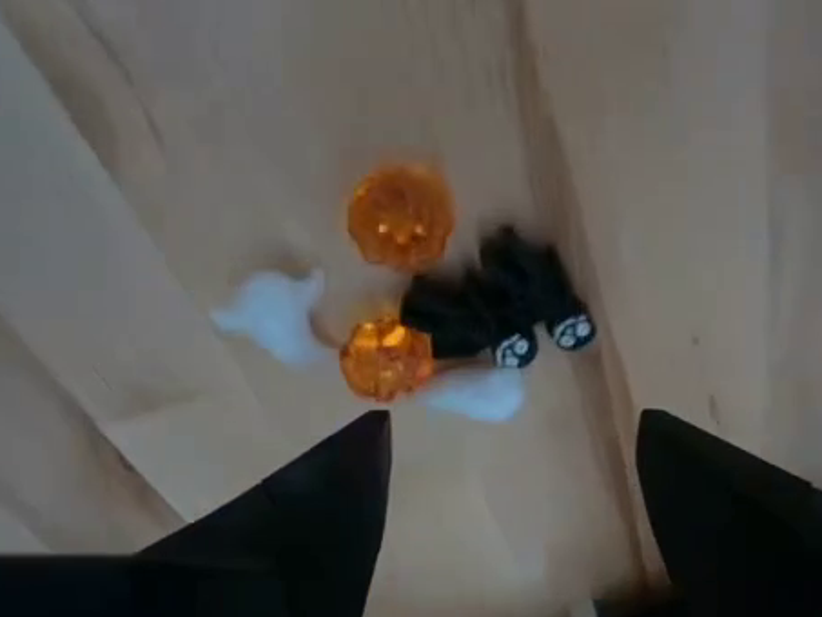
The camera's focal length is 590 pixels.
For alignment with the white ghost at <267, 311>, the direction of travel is left.
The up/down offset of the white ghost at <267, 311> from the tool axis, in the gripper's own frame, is 0.011 m up.
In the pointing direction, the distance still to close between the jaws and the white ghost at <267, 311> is 0.034 m.
